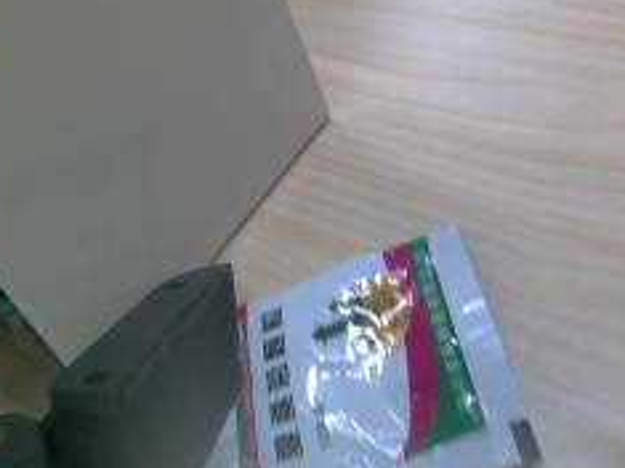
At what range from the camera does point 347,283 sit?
175mm

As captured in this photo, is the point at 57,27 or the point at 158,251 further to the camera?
the point at 158,251

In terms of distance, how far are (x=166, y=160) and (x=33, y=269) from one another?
0.045 metres

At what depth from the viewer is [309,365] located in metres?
0.164

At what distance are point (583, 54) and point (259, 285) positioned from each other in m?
0.146

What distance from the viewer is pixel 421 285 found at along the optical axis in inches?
6.56

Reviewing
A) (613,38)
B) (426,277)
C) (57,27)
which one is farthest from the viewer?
(613,38)

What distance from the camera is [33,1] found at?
0.439 feet

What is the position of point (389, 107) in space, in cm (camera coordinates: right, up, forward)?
(3.0, 4.8, 22.2)

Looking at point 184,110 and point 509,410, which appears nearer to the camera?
point 509,410

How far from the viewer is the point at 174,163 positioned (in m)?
0.176

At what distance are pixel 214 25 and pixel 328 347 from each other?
96 millimetres

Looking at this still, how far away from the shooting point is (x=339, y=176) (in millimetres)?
210

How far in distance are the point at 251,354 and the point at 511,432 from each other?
0.254 ft

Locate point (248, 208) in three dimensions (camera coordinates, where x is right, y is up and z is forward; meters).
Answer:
(-0.021, 0.008, 0.206)

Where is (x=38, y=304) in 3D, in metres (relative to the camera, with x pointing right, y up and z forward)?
(-0.068, -0.018, 0.157)

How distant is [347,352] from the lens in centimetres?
16.2

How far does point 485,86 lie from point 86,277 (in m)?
0.149

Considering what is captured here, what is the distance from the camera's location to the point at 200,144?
7.13 inches

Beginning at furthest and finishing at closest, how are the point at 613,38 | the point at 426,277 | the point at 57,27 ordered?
the point at 613,38, the point at 426,277, the point at 57,27

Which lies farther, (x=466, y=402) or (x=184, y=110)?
(x=184, y=110)

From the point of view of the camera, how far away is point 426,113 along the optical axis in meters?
0.215

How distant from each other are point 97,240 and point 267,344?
0.176 ft
